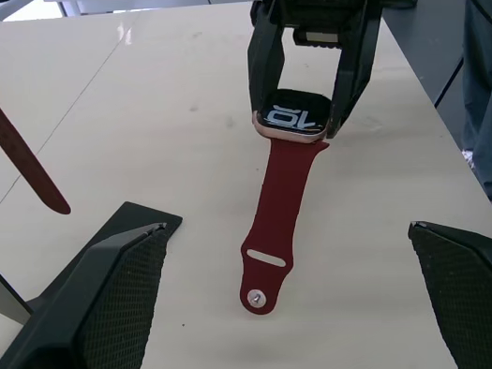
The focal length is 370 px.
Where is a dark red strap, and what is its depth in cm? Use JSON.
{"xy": [269, 237], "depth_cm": 19.2}
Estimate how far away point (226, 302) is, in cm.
23.0
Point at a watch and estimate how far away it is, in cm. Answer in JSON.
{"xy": [292, 117], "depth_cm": 18.7}
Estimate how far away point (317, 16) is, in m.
0.206
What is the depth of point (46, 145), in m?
0.391
